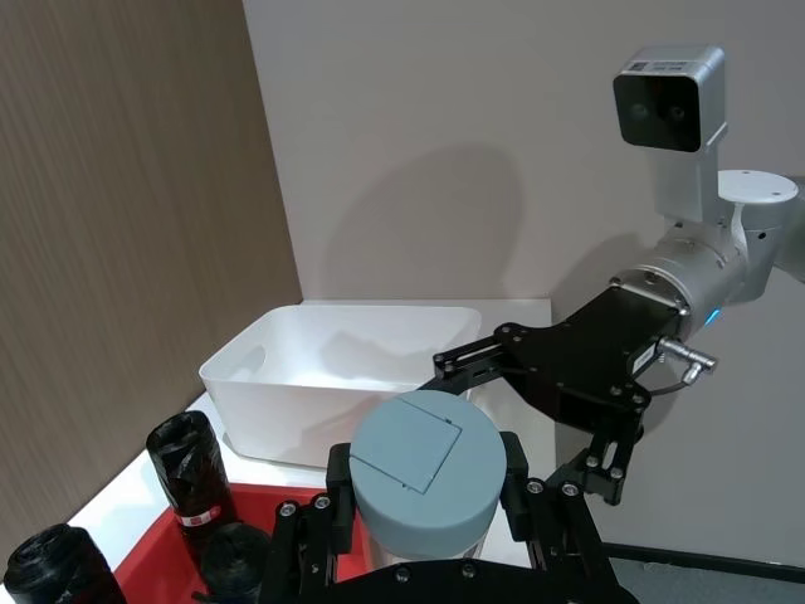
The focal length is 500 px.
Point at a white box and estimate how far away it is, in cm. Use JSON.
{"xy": [331, 357], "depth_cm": 70.5}
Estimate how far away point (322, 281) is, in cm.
99.7
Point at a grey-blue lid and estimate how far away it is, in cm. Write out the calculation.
Position in the image: (425, 452)
Opposite edges: (351, 475), (503, 475)
Size in pixels = 503 − 351 = 152 px
Physical size ≈ 4.8 cm
Distance from the camera = focal length × physical size ÷ size in pixels = 500 × 4.8 ÷ 152 = 15.8 cm
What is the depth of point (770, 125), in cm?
71.7
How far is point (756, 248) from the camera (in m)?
0.322
